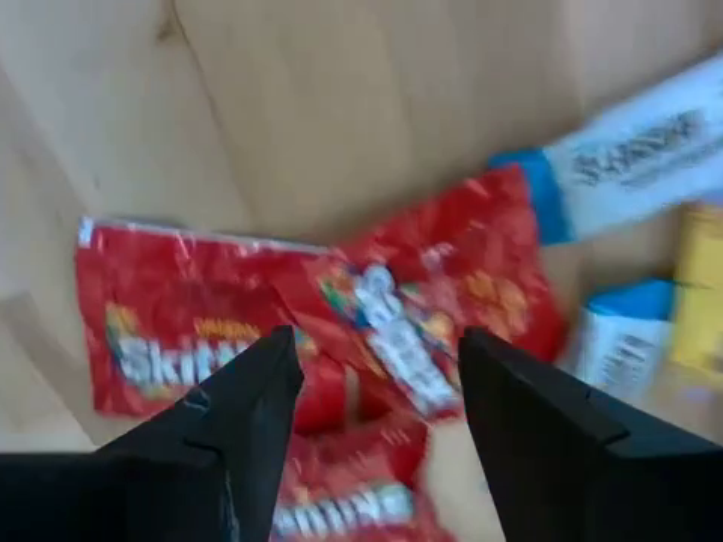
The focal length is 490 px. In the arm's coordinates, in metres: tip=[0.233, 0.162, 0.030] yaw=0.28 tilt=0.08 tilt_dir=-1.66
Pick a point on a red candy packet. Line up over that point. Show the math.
Red candy packet: pixel (439, 273)
Going straight down, the gripper lands at: (383, 292)
Gap right in the image ~ 0.015 m
Gap up in the image ~ 0.005 m
Image right, in the arm's axes = (cos(yaw), sin(yaw)) = (cos(0.28), sin(0.28)) = (0.961, 0.276)
Image up, in the arm's axes = (-sin(yaw), cos(yaw)) = (-0.276, 0.961)
Move = gap right * image right + gap up * image up = 0.015 * (0.961, 0.276) + 0.005 * (-0.276, 0.961) = (0.013, 0.009) m
Goal = tip + move = (0.233, 0.162) + (0.013, 0.009) = (0.246, 0.171) m
Distance to move = sqrt(0.013**2 + 0.009**2) = 0.016 m
Lined up before the move (within 0.02 m)? 0.016 < 0.02, so yes
